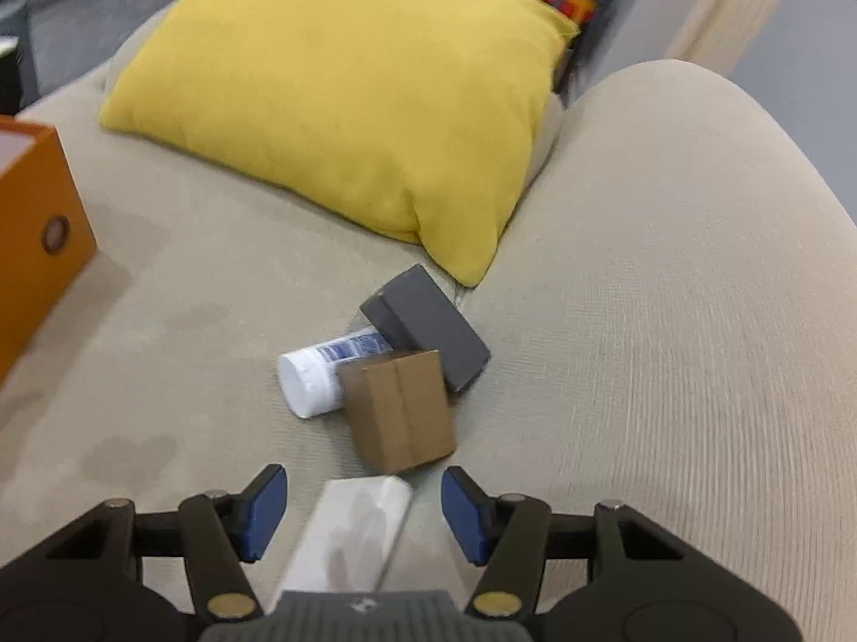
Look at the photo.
Measured from the camera, the closer of the yellow cushion at pixel (381,90) and the brown box at pixel (395,398) is the brown box.
The brown box at pixel (395,398) has a width of 0.056 m.
